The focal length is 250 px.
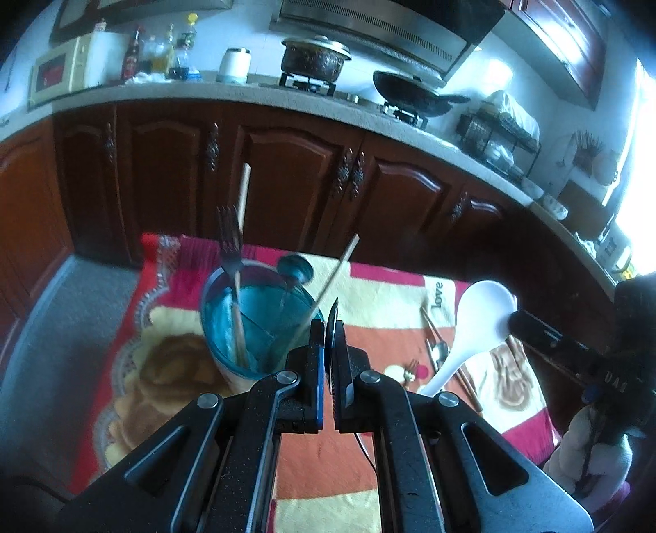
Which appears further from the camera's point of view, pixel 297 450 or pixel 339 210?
pixel 339 210

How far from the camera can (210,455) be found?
0.05 metres

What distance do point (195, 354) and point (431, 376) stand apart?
1.205 feet

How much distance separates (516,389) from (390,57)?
4.399 feet

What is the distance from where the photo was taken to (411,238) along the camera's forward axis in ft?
2.94

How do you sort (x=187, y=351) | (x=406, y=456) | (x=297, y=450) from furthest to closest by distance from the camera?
(x=187, y=351) > (x=297, y=450) > (x=406, y=456)

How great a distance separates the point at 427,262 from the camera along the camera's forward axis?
98.3cm

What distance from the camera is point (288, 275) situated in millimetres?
246

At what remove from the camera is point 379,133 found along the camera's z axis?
0.63 m

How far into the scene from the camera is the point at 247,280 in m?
0.26

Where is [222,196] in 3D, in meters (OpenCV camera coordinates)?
(-0.322, -0.228, 0.734)

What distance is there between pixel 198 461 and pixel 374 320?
1.317 ft

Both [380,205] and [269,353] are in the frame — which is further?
[380,205]

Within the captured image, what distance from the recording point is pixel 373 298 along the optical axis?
0.43 m

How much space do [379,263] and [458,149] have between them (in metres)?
0.53

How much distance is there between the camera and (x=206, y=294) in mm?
208

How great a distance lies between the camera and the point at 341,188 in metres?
0.75

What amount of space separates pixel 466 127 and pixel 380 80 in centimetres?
64.9

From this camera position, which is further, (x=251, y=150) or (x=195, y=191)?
(x=195, y=191)

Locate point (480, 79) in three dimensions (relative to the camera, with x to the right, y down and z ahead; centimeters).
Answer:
(82.7, -100.2, 85.7)

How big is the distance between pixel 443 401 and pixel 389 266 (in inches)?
37.28

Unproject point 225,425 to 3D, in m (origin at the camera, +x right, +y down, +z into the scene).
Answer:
(-0.031, 0.049, 0.064)

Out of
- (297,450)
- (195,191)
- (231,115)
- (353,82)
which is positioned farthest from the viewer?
(353,82)
